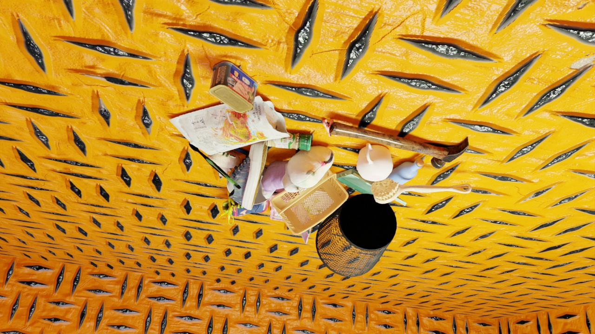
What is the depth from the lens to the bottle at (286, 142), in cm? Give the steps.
Edges: (267, 141), (311, 142)
Actual size parallel to the image plane ~ 10.8 cm
Apparent size = sqrt((311 - 267)**2 + (142 - 141)**2) = 44 px
Focal length ~ 430 px
Distance from the camera = focal length * actual size / apparent size = 430 * 10.8 / 44 = 105.5 cm
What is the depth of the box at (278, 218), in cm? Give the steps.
Edges: (269, 200), (307, 243)
Actual size parallel to the image plane ~ 18.2 cm
Apparent size = sqrt((307 - 269)**2 + (243 - 200)**2) = 57 px
Distance from the camera = focal length * actual size / apparent size = 430 * 18.2 / 57 = 137.3 cm
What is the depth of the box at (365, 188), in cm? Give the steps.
Edges: (343, 171), (404, 205)
Actual size parallel to the image plane ~ 20.2 cm
Apparent size = sqrt((404 - 343)**2 + (205 - 171)**2) = 70 px
Distance from the camera = focal length * actual size / apparent size = 430 * 20.2 / 70 = 124.1 cm
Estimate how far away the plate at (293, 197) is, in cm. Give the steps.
Edges: (273, 207), (329, 180)
Actual size parallel to the image plane ~ 20.0 cm
Apparent size = sqrt((329 - 273)**2 + (207 - 180)**2) = 62 px
Distance from the camera = focal length * actual size / apparent size = 430 * 20.0 / 62 = 138.7 cm
